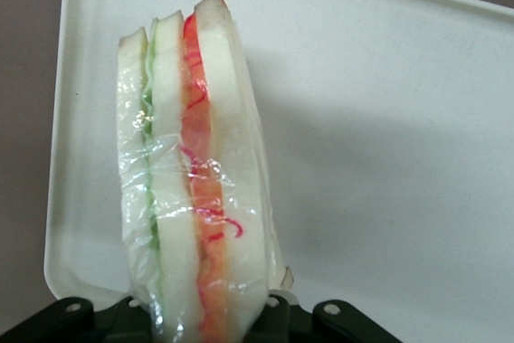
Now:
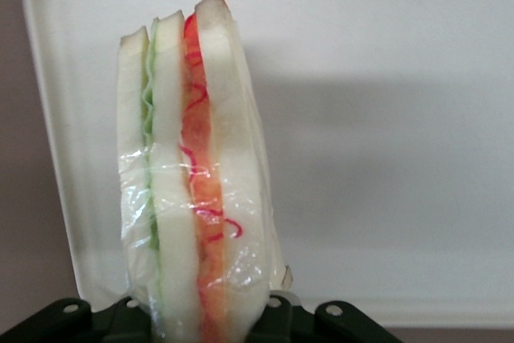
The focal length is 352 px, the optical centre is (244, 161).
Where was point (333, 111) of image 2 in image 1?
[355, 143]
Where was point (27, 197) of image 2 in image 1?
[15, 159]
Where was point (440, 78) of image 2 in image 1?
[472, 134]
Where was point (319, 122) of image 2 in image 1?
[338, 151]
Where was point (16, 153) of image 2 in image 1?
[16, 110]
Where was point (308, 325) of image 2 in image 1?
on the gripper
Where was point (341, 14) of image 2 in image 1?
[387, 46]
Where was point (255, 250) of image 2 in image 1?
moved
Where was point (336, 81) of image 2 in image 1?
[365, 113]
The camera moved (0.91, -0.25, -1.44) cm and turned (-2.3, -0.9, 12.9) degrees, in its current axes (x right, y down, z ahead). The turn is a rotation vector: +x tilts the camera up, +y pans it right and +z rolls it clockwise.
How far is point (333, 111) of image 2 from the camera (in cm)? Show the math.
In image 1: (355, 143)
Lens distortion: small
With the camera's turn undone = (355, 143) rotated by (2.3, 0.9, -12.9) degrees = (353, 104)
Parallax in x = 353 - 333 = 20 px
Pixels from centre = 353 - 244 = 109 px
Depth = (focal length * move right - pixels from centre * move ahead) / parallax = (352 * 0.91 - 109 * (-1.44)) / 20 = (320.32 - (-156.96)) / 20 = 477.28 / 20 = 23.9 cm
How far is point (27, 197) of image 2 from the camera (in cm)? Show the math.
In image 1: (15, 159)
Lens distortion: small
With the camera's turn undone = (15, 159) rotated by (2.3, 0.9, -12.9) degrees = (27, 195)
Parallax in y = 195 - 197 = -2 px, too small to triangulate
Depth by eye ~ 26.0 cm
